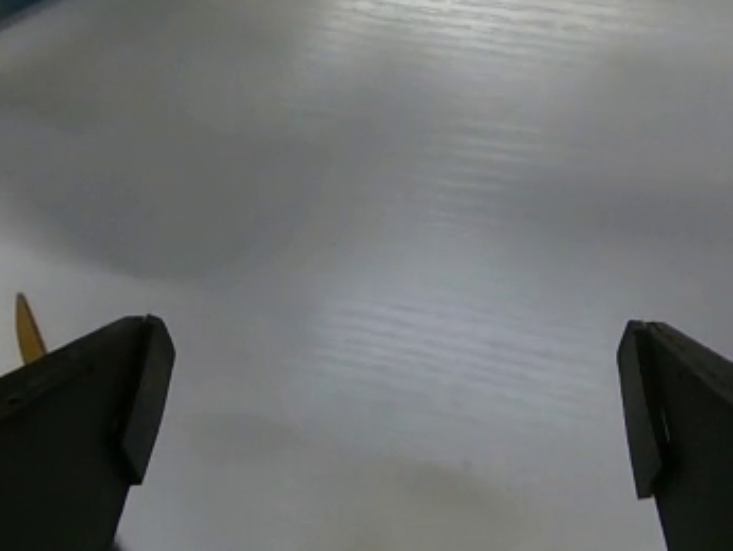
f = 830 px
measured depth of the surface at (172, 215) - 29.6 centimeters
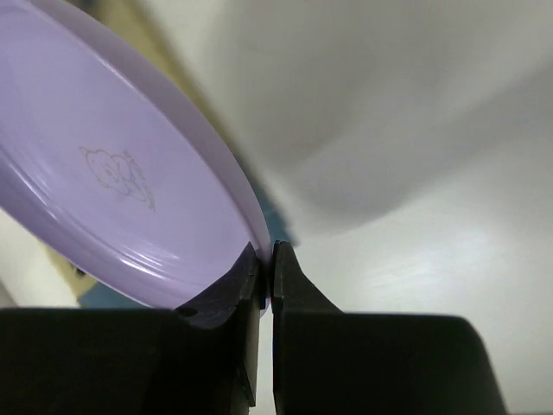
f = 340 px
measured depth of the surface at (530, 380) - 23.4 centimeters
